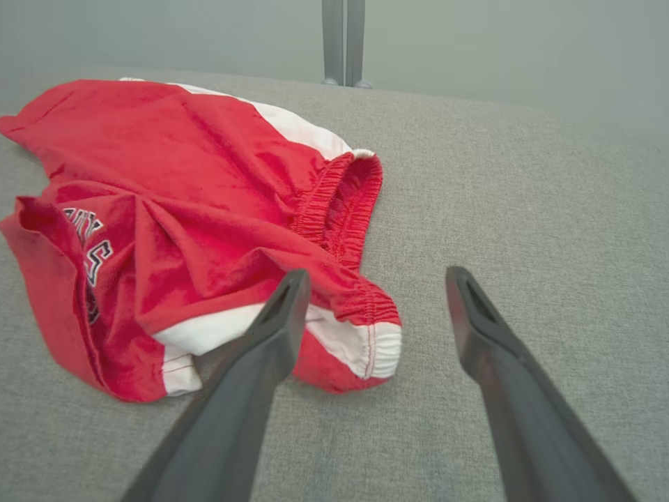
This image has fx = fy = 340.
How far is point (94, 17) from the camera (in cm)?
63.2
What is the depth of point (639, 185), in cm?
31.7
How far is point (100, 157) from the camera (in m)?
0.251
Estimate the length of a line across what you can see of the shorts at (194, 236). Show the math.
Physical size ≈ 21.3 cm
Endpoints: (8, 245), (367, 229)
Apparent size = √((367 - 8)² + (245 - 229)²) = 359 px
